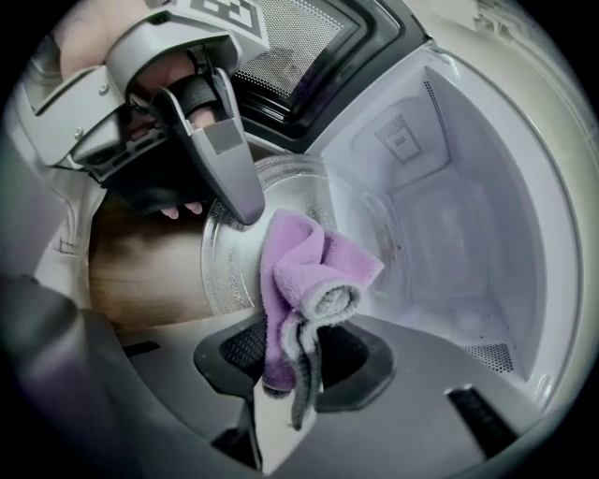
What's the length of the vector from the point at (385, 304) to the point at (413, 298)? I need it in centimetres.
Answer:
14.7
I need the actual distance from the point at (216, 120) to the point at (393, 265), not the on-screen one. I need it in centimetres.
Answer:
31.0
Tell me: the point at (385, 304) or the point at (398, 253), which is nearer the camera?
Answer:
point at (385, 304)
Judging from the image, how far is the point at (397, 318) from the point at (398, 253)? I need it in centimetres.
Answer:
13.3
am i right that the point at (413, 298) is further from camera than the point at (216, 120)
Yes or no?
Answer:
Yes.
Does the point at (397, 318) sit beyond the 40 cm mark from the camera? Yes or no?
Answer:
No.
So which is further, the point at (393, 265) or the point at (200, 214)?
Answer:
point at (393, 265)
